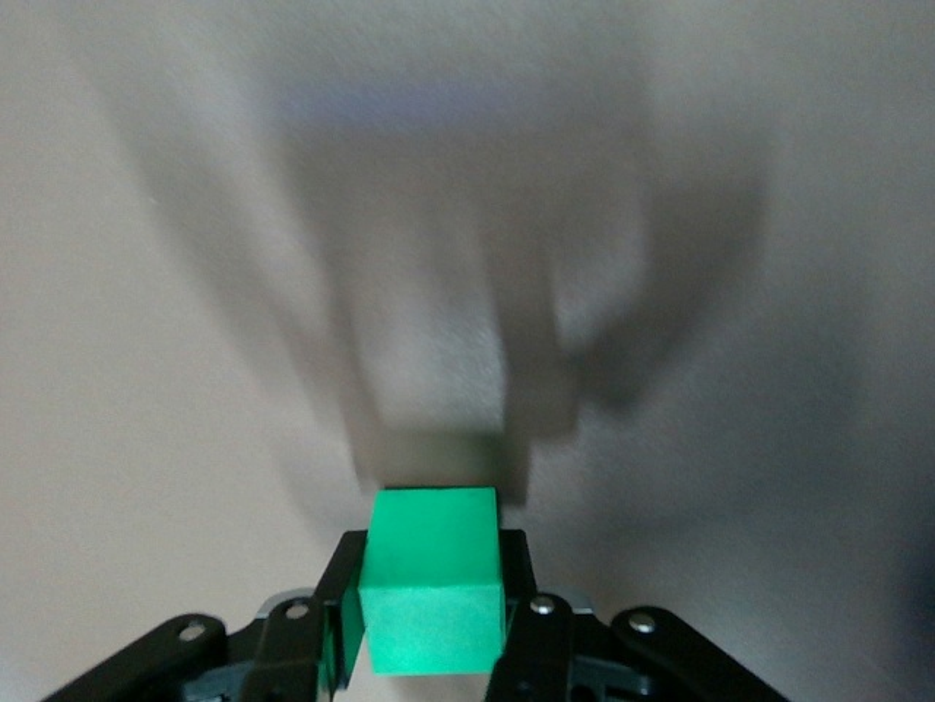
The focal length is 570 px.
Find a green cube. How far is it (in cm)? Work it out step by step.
Pixel: (430, 576)
Edges: (428, 488), (434, 672)
Span in pixels = √((434 − 428)² + (672 − 488)²) = 184 px
Actual span ≈ 4.8 cm
Depth = focal length × actual span ÷ span in pixels = 570 × 4.8 ÷ 184 = 14.9 cm
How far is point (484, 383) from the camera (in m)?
0.154
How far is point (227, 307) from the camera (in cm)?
14.9
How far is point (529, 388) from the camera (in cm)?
15.4
